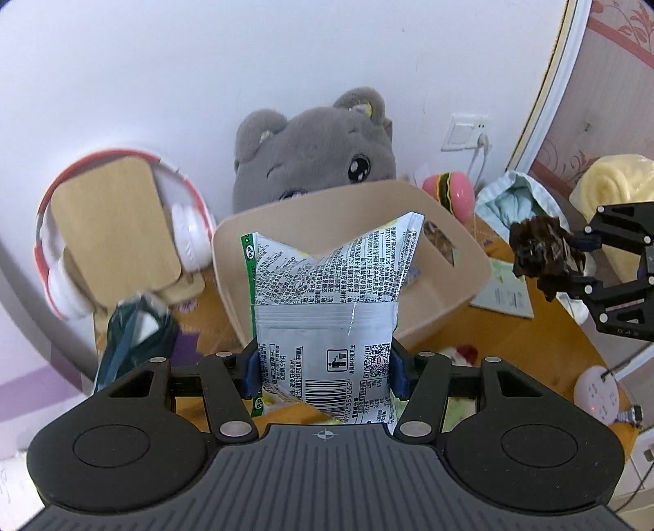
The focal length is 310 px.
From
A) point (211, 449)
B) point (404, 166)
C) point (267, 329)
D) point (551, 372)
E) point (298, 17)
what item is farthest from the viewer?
point (404, 166)

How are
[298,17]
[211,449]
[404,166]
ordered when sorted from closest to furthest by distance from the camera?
[211,449] < [298,17] < [404,166]

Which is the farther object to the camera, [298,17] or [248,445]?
[298,17]

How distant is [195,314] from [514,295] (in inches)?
20.16

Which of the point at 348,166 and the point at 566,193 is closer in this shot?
the point at 348,166

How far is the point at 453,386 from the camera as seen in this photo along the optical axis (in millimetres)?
89

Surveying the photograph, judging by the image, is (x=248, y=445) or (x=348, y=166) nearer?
(x=248, y=445)

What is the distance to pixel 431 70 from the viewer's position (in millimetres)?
406

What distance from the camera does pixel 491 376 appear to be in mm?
80

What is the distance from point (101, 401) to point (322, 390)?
0.08 meters

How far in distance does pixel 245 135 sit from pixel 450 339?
38.5cm

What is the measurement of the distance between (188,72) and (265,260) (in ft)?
0.94

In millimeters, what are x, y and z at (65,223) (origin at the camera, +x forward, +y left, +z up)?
(257, 302, 60)

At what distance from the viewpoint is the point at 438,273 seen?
42.8cm

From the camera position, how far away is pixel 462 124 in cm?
53.5

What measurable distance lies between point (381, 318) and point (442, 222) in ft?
1.07

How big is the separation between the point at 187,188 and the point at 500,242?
1.848ft

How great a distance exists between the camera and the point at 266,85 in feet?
1.06

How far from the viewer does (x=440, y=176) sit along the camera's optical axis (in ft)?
1.59

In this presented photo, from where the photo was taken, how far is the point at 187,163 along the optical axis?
34.2 centimetres

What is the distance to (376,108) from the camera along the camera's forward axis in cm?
38.3

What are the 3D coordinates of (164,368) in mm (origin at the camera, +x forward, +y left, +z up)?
(86, 52, -30)

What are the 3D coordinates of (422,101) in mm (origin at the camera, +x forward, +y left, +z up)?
(447, -166, 297)
